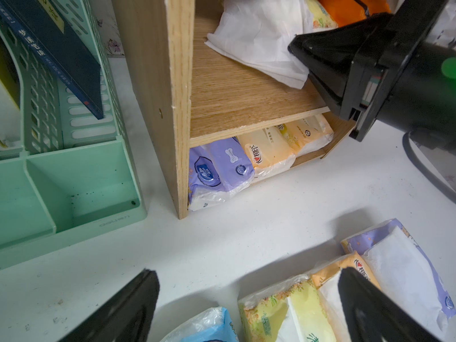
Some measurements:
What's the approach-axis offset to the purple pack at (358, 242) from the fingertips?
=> Along the tool axis, the purple pack at (358, 242) sits beyond the tool tip by 6.0 inches.
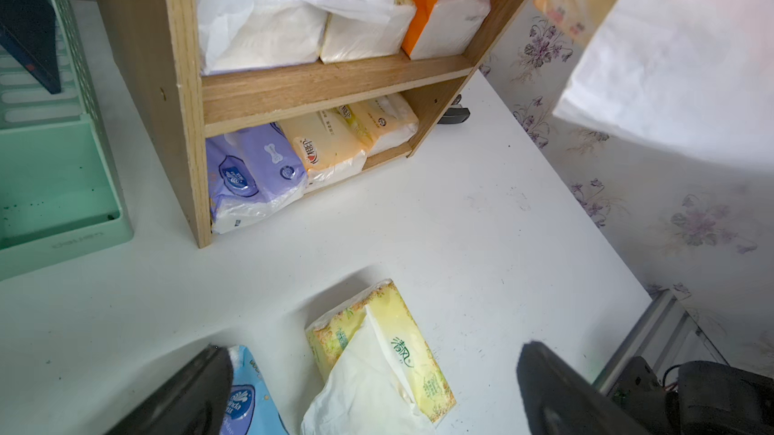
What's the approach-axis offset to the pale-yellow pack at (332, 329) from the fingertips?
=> Along the tool axis, the pale-yellow pack at (332, 329) sits beyond the tool tip by 5.1 inches.
